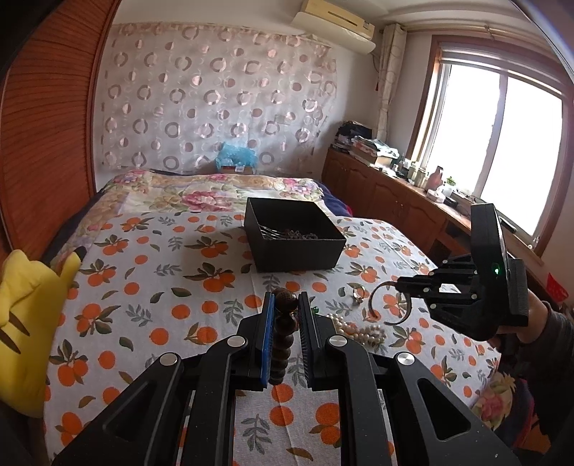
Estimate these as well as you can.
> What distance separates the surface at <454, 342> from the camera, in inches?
9.8 inches, roughly.
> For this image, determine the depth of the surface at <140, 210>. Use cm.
Somewhere near 86.9 centimetres.
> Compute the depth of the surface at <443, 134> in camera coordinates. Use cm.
The surface at <443, 134> sits about 148.7 centimetres away.
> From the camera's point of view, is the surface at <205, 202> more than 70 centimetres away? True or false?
True
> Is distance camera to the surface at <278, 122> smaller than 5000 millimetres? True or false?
True
